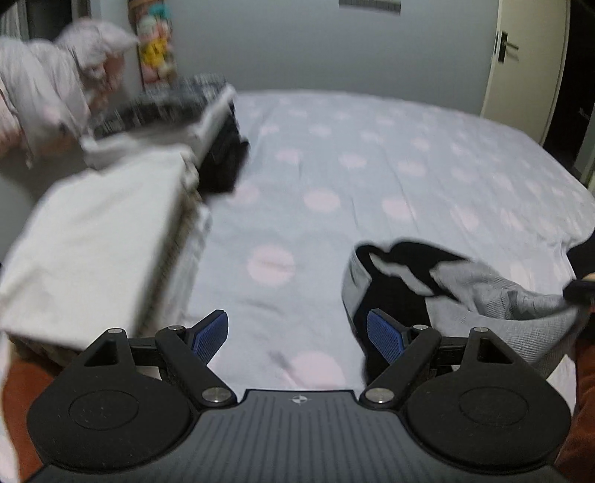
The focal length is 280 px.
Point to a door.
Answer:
[521,63]

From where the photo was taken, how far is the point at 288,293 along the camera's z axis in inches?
14.81

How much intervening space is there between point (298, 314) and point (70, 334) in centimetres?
27.4

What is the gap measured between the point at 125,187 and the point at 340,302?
340 millimetres

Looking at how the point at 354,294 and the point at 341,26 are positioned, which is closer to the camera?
the point at 354,294

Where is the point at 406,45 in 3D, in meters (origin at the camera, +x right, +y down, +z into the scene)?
(0.795, -1.474, 1.448)

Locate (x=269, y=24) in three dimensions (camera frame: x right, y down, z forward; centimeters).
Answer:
(-17.8, -155.5, 140.9)

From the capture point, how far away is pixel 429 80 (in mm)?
1609

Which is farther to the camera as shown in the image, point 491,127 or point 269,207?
point 491,127

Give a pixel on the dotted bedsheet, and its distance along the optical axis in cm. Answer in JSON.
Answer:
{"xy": [372, 178], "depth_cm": 57.5}

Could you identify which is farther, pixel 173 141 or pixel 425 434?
pixel 173 141

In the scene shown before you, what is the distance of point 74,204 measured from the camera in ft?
0.947

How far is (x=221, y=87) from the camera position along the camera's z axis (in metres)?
0.507

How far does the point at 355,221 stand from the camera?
477 millimetres

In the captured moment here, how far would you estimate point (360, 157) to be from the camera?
0.642m

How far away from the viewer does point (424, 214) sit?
1.626 feet

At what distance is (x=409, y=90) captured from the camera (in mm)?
1687

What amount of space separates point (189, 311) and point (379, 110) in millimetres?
966

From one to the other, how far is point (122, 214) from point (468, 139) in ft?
3.464
